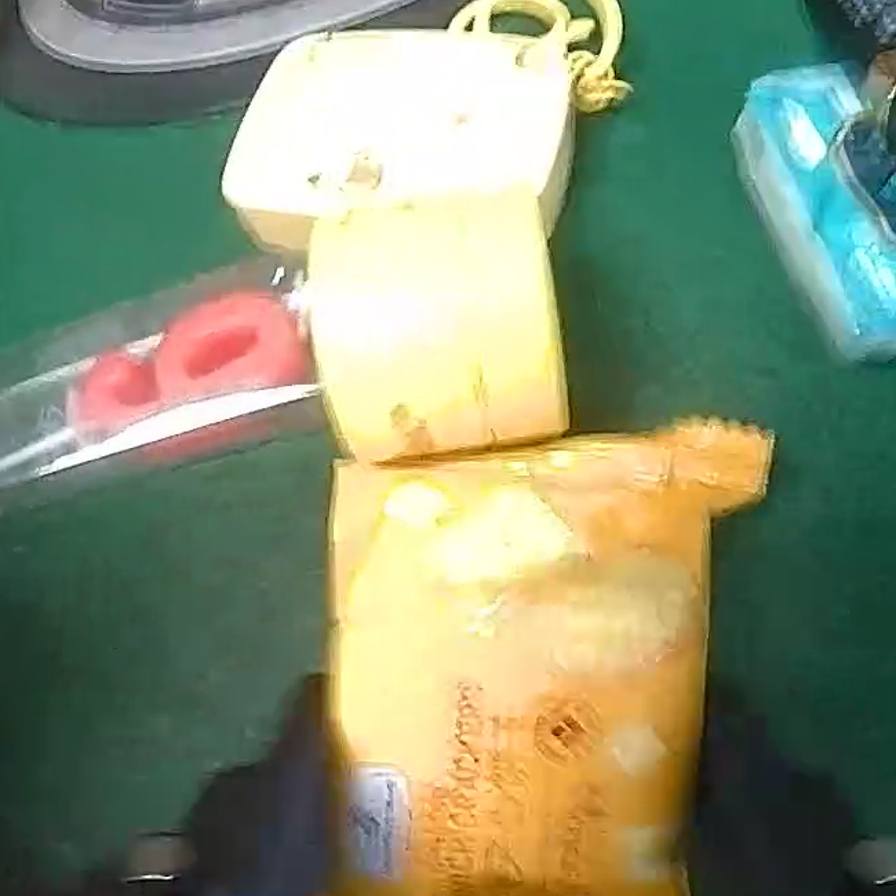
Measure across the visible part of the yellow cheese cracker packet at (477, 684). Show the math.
Physical size: about 4.6 cm
Endpoints: (331, 676), (704, 697)
Size in the image = sqrt((704 - 331)^2 + (697 - 676)^2) = 374 px
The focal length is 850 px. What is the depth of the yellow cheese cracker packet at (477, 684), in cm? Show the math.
Depth = focal length * physical size / size in the image = 850 * 4.6 / 374 = 10.5 cm
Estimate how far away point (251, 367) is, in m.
0.141
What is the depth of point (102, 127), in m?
0.172
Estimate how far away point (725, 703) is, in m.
0.105
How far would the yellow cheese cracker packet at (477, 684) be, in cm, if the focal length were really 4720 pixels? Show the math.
Depth = focal length * physical size / size in the image = 4720 * 4.6 / 374 = 58.1 cm
